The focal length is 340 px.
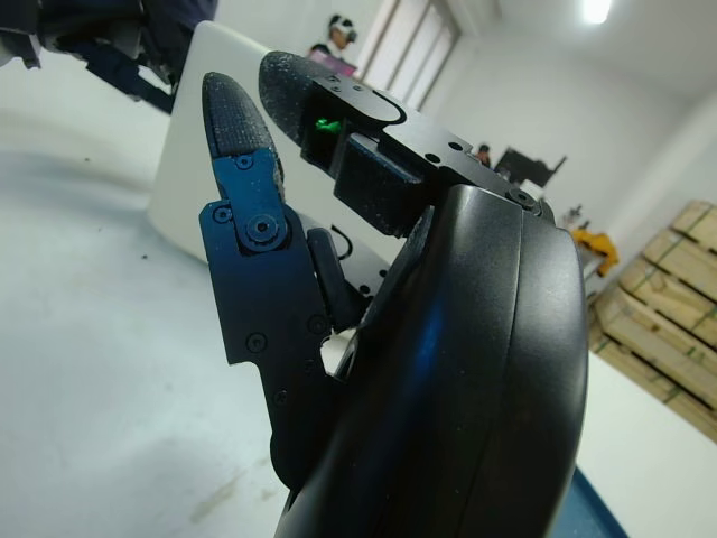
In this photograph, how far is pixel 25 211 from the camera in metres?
0.215

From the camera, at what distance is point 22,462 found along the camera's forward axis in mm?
115

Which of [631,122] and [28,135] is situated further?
[631,122]

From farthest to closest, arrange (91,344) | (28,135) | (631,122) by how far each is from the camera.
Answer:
1. (631,122)
2. (28,135)
3. (91,344)

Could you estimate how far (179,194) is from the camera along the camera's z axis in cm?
24.9

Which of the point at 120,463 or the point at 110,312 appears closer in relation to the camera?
the point at 120,463

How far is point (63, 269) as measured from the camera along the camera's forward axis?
7.57 inches

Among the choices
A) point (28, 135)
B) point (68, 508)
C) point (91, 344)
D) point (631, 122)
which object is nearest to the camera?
point (68, 508)

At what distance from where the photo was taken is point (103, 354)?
163 mm

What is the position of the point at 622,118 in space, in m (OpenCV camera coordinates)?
(2.272, -1.193, 2.731)

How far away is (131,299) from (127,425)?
0.080 meters

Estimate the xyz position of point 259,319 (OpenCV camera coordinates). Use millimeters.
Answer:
(-18, 12, 71)

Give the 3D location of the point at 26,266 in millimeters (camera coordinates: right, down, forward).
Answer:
(-176, 2, 182)

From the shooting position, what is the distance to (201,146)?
0.234 meters

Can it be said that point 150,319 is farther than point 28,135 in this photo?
No

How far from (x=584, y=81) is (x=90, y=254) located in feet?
12.527

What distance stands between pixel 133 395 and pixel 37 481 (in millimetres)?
45

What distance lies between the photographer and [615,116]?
9.037 feet

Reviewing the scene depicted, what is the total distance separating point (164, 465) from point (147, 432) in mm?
17

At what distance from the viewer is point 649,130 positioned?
2.619 meters

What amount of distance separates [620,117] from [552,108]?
1.735 feet

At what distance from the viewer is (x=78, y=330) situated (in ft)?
0.547

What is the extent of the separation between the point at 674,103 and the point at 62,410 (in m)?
3.787
